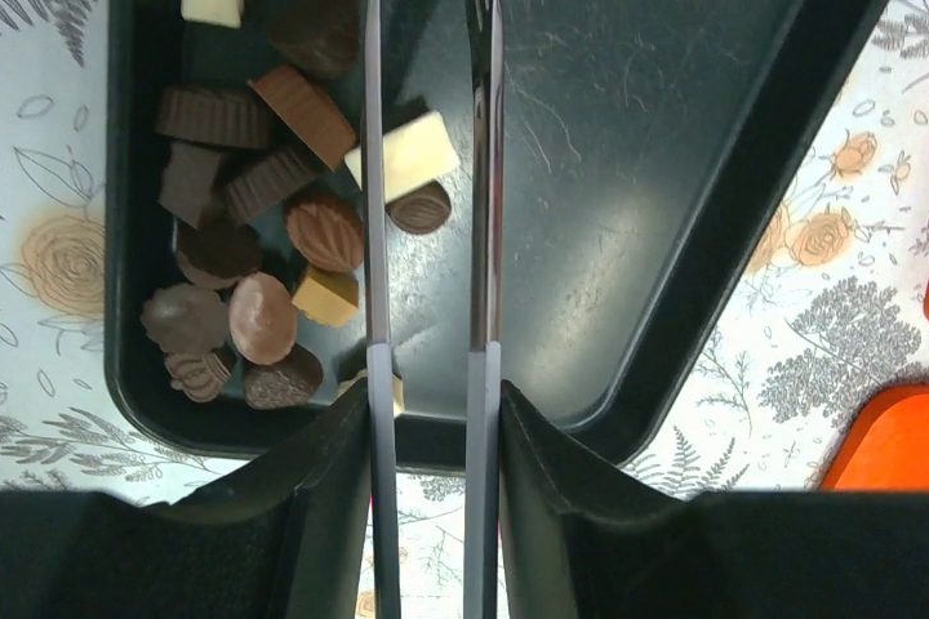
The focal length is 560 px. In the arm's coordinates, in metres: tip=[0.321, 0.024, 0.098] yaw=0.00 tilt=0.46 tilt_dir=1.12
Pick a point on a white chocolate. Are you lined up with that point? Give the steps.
White chocolate: at (413, 154)
Going straight down, the gripper lands at: (392, 264)
Gap right in the picture ~ 0.007 m
Gap up in the picture ~ 0.048 m
Picture right, in the arm's axes = (cos(yaw), sin(yaw)) = (cos(0.00), sin(0.00)) = (1.000, 0.000)
Picture up, in the arm's axes = (-sin(yaw), cos(yaw)) = (0.000, 1.000)
Move = gap right * picture right + gap up * picture up = 0.007 * (1.000, 0.000) + 0.048 * (0.000, 1.000) = (0.007, 0.048) m
Target = tip + move = (0.321, 0.024) + (0.007, 0.048) = (0.328, 0.072) m
Length of the move = sqrt(0.007**2 + 0.048**2) = 0.049 m
Lined up (within 0.02 m)? 0.049 >= 0.02, so no
